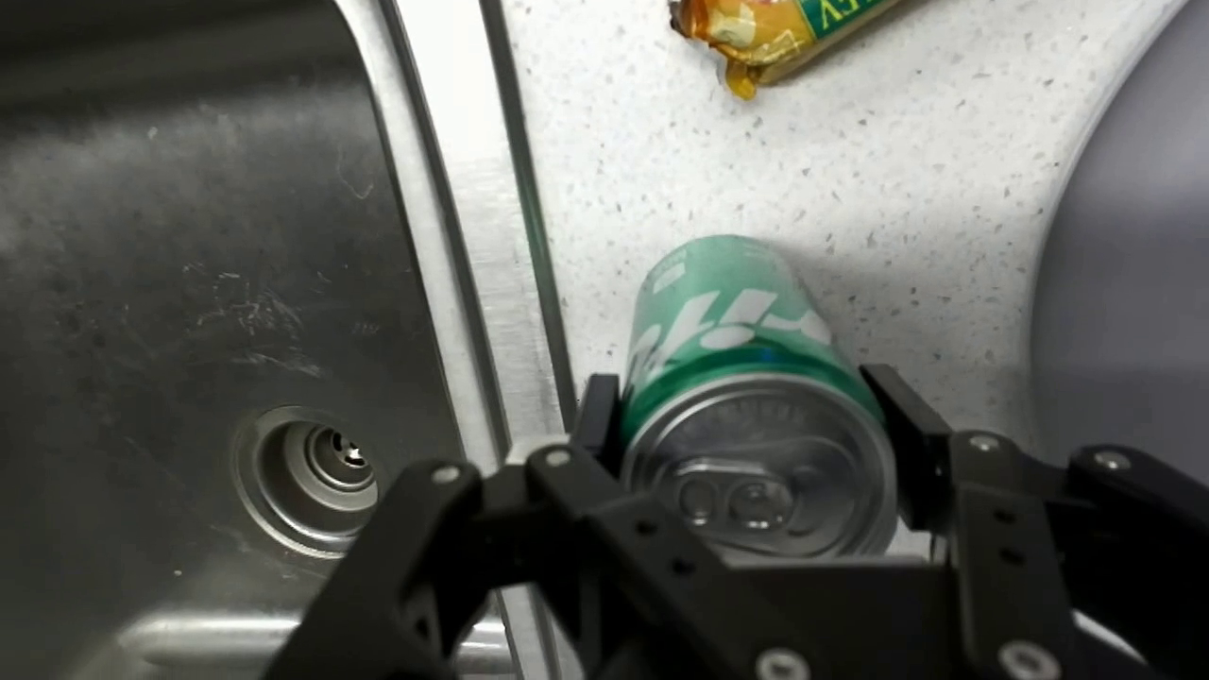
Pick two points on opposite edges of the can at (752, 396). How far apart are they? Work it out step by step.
True size ≈ 4.9 cm
Edges: (624, 403), (870, 391)
Size in pixels = sqrt((870 - 624)^2 + (403 - 391)^2) = 246 px
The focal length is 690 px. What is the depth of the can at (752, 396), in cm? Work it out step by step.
Depth = focal length * true size / size in pixels = 690 * 4.9 / 246 = 13.7 cm
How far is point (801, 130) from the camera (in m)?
0.21
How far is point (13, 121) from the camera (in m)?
0.39
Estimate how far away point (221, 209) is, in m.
0.40
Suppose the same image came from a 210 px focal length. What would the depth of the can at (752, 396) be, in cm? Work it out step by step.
Depth = focal length * true size / size in pixels = 210 * 4.9 / 246 = 4.2 cm
